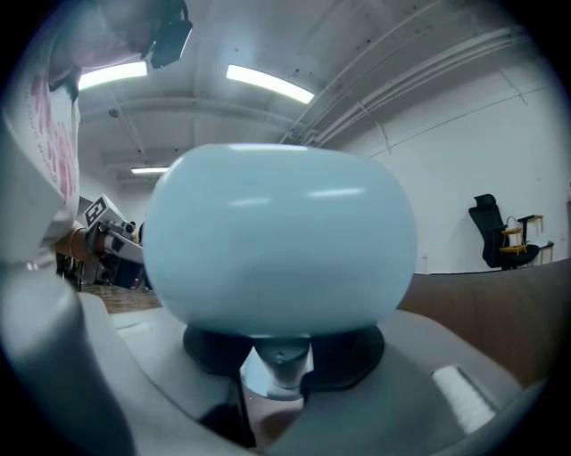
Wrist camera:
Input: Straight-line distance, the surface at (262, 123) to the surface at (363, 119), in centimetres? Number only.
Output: 208
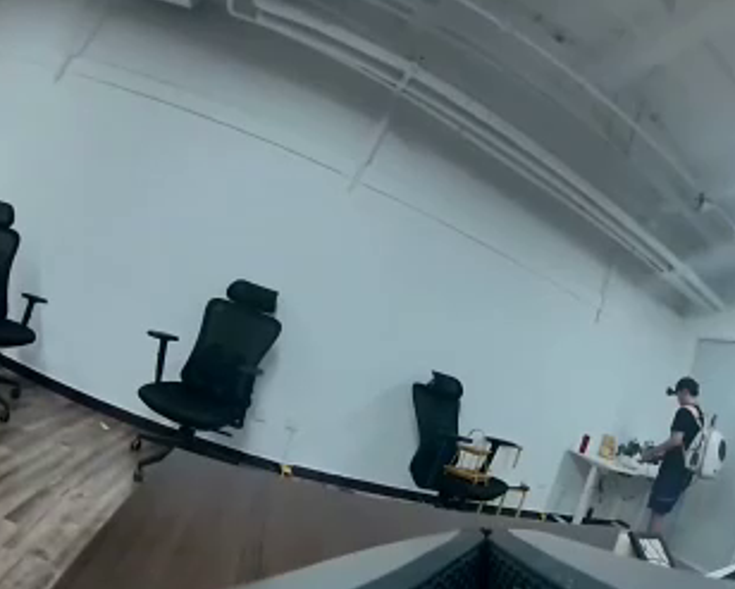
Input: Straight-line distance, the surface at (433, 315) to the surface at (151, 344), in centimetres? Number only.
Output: 199
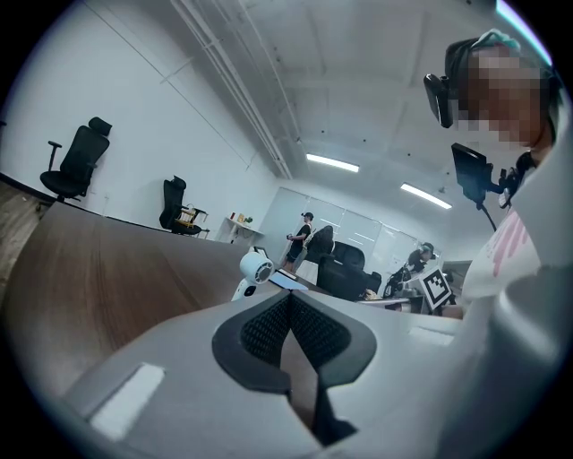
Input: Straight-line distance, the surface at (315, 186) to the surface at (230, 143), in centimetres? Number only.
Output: 262
